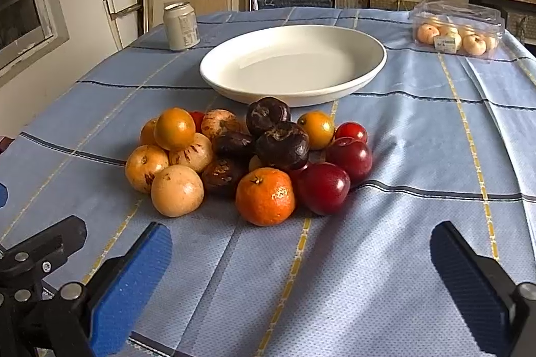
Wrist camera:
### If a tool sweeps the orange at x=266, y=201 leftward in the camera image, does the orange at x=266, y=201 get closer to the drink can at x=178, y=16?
yes

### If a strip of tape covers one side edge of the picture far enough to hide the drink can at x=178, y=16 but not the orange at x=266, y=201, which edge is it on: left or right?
left

